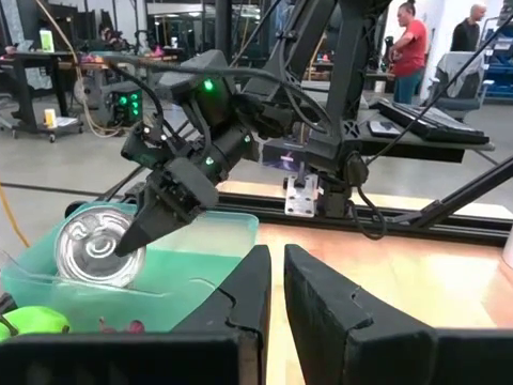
Going 29 cm along the direction the fingers point: short of the silver-topped can at pixel [89, 263] still?

no

Where is the silver-topped can at pixel [89, 263] left-right relative to the gripper fingers, and how far?

left by 17.5 cm

Teleop question: on the wrist feed, do I drive up or down to aim at the silver-topped can at pixel [89, 263]?

down

